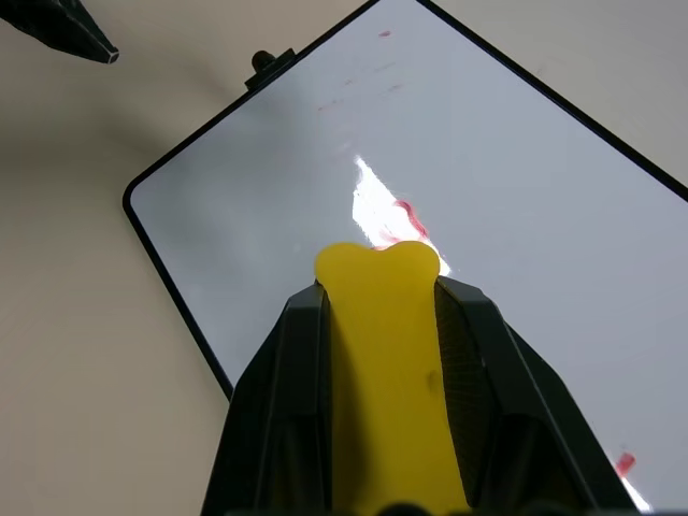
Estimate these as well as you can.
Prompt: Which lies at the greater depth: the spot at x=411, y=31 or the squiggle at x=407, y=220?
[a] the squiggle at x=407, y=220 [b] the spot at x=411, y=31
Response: b

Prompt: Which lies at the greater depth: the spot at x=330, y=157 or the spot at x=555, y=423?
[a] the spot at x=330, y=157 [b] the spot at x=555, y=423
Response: a

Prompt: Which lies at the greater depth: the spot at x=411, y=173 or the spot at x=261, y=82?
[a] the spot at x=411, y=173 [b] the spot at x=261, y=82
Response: b

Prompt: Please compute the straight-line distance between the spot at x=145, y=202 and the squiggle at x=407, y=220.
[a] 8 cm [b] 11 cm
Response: b

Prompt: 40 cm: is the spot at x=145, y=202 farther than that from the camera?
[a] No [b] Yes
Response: a

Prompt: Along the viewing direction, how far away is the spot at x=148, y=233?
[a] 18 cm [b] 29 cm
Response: a

